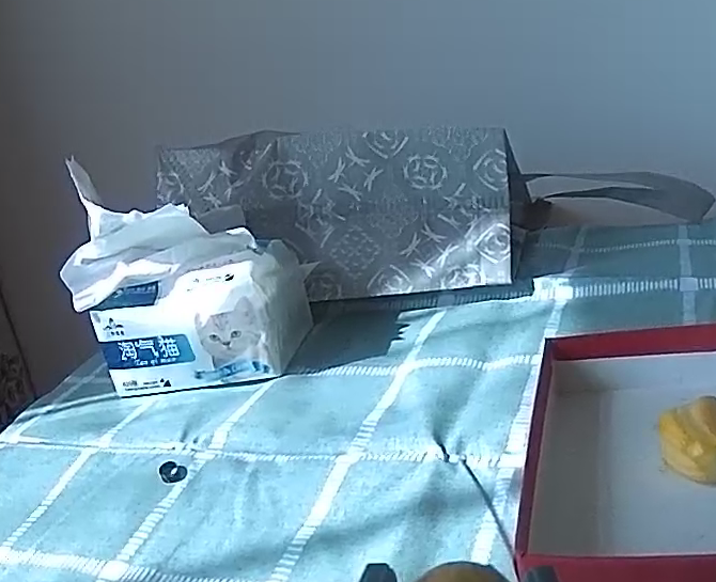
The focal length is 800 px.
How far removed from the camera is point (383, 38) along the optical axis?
2.813 feet

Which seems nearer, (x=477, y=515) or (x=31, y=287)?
(x=477, y=515)

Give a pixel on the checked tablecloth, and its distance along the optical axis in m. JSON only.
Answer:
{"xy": [274, 481], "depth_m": 0.406}

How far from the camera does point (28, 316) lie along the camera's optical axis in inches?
46.41

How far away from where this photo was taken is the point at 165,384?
0.540 metres

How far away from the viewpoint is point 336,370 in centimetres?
52.3

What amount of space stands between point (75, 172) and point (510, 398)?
33.8 centimetres

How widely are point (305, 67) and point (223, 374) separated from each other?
48.4cm

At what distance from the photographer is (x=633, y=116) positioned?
79.4cm

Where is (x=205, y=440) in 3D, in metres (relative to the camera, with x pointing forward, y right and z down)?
(0.461, -0.091, 0.086)

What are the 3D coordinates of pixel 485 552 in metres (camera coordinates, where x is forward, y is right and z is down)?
(0.317, 0.052, 0.109)

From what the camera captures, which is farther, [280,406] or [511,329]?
[511,329]

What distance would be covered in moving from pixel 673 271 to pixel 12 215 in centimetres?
94.0

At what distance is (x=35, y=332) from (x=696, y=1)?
3.368ft

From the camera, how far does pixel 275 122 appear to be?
0.934 meters

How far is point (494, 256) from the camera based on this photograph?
57.3 centimetres

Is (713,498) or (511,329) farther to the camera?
(511,329)

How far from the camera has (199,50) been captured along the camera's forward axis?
93.2 cm
